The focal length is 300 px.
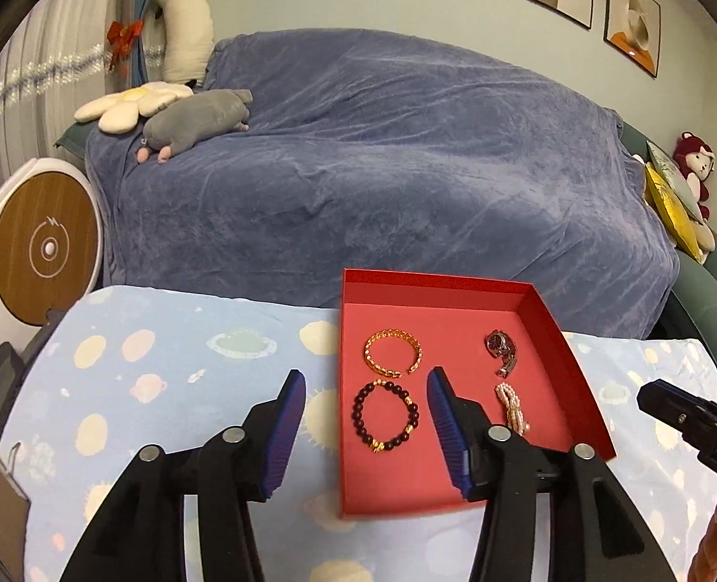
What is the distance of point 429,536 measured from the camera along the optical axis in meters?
0.163

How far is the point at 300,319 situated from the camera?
324mm

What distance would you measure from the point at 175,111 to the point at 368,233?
0.761m

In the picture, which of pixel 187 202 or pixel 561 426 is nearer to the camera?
pixel 561 426

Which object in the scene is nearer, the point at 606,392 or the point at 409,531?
the point at 409,531

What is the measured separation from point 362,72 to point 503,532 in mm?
1238

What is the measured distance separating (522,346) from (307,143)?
84.5 cm

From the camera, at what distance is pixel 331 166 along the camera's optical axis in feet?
2.426

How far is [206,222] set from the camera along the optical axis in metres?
0.746

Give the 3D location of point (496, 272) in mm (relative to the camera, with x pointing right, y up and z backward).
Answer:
(370, 53, -747)

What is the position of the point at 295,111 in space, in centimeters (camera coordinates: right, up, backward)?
(-24.7, 69.1, -98.8)

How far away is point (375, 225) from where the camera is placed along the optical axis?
0.730 meters

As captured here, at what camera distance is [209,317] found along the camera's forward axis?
0.311 m

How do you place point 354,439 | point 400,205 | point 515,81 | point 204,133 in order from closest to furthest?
point 354,439 → point 400,205 → point 204,133 → point 515,81

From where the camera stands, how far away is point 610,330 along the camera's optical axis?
76.8 cm

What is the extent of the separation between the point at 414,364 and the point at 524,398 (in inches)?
4.96

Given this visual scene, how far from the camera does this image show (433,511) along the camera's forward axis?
179mm

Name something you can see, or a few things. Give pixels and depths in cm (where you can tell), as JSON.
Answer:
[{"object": "cream flower-shaped cushion", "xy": [128, 106]}, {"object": "grey plush animal", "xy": [191, 122], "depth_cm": 75.0}, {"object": "dark red teddy", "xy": [696, 159]}, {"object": "blue-grey throw", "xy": [390, 171], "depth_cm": 72.8}, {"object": "yellow cushion", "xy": [670, 210]}]
